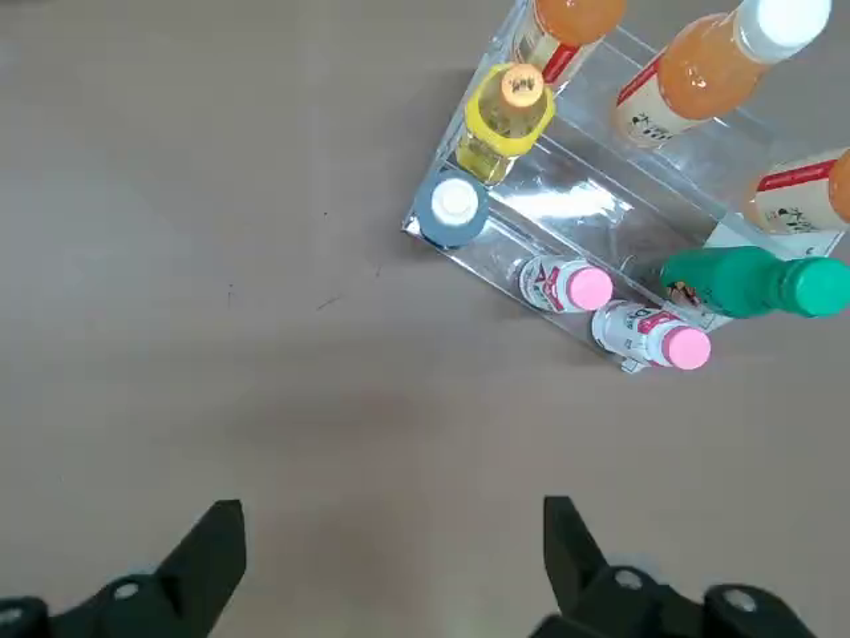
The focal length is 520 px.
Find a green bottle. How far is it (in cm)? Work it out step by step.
Pixel: (749, 282)
Endpoints: (753, 246), (753, 317)
Size in pixels = 317 - 246 = 71 px
Actual size ~ 6.2 cm
Depth = focal length * actual size / size in pixels = 520 * 6.2 / 71 = 45.4 cm
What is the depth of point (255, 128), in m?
0.639
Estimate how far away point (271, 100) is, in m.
0.635
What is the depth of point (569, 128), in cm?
49.4
